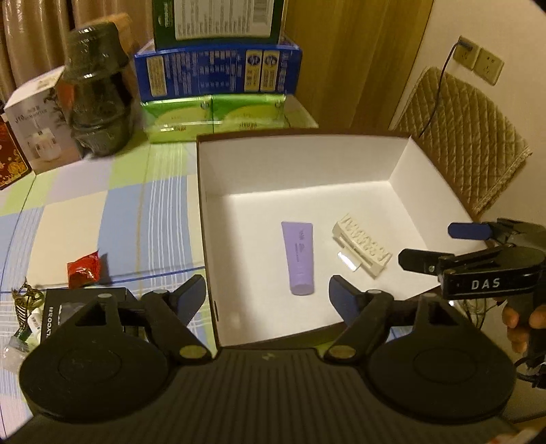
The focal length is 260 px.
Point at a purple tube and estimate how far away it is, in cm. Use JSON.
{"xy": [298, 257], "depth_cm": 31.0}
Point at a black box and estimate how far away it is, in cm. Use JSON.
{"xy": [61, 314], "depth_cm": 20.6}
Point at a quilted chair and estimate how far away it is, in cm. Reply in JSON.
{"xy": [460, 136], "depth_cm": 54.0}
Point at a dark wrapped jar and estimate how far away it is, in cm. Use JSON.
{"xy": [97, 92], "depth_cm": 32.1}
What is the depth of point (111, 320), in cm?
6.9
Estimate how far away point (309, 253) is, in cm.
32.0
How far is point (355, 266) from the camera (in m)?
0.331
